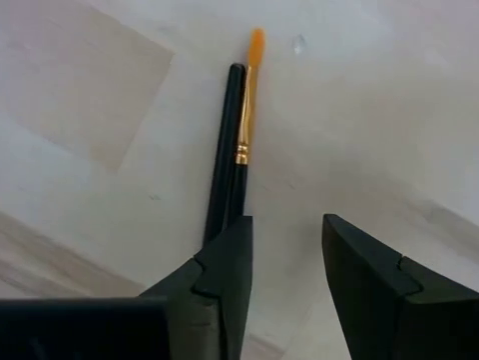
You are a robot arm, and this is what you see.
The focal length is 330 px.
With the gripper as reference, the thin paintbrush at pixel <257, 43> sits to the left.
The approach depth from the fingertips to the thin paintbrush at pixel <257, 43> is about 1.8 cm.
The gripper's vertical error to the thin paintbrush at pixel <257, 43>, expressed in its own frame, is 6.0 cm up.
